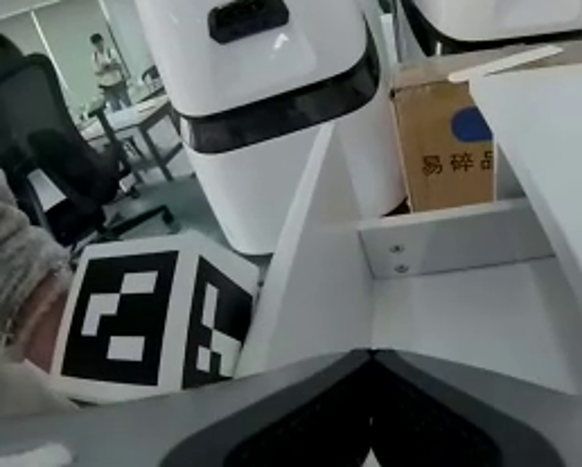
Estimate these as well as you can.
- Tell me by how much the spot at 247,247 is farther from the camera than the spot at 526,186. In centimeters, please.
- About 87.1 centimetres
- Depth of the spot at 228,285 from the viewer in centimeters?
- About 15.3 centimetres
- What depth does the camera see the spot at 533,298 at in centimeters?
- About 28.3 centimetres
- which is deeper the spot at 283,80 or the spot at 571,206
- The spot at 283,80
